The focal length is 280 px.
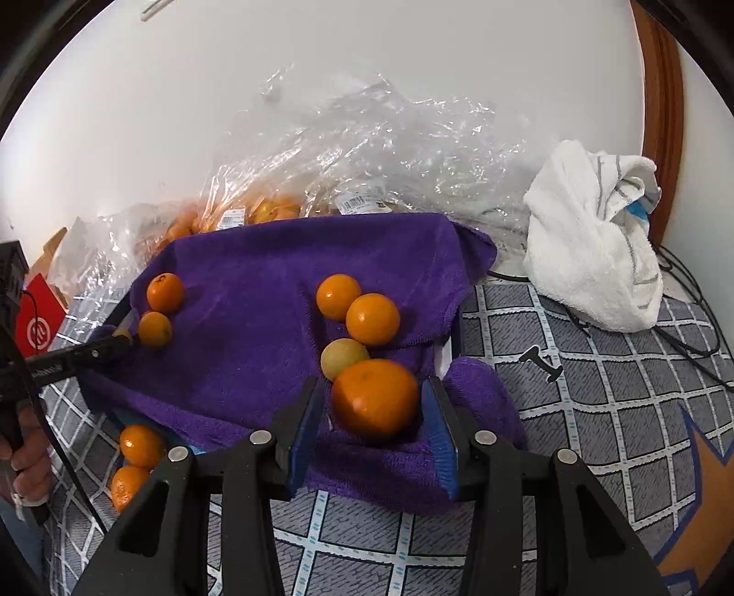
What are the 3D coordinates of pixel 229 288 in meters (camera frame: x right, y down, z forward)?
(-0.138, -0.023, 0.250)

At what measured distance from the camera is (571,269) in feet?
0.510

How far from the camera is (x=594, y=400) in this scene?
0.126 m

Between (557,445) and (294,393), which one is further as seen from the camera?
(294,393)

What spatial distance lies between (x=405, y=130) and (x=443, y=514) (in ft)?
1.155

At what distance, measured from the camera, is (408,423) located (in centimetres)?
11.8

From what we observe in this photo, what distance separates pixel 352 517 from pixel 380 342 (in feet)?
0.316

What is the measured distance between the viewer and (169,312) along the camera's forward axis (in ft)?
0.751

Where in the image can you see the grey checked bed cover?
(610,440)

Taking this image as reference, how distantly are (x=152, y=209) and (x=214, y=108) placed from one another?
0.191 meters

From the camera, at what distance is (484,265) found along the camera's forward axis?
0.225 m

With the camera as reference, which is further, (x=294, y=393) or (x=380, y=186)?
(x=380, y=186)

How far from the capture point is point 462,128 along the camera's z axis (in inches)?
9.72

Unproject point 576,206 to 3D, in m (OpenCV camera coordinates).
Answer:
(0.148, -0.077, 0.155)

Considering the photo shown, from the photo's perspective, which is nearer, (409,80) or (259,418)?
(259,418)

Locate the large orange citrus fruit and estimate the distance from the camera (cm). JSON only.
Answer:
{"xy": [375, 396], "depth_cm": 11.7}

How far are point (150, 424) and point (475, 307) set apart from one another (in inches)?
9.47

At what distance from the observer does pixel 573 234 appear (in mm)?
156

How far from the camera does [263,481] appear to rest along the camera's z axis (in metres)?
0.062
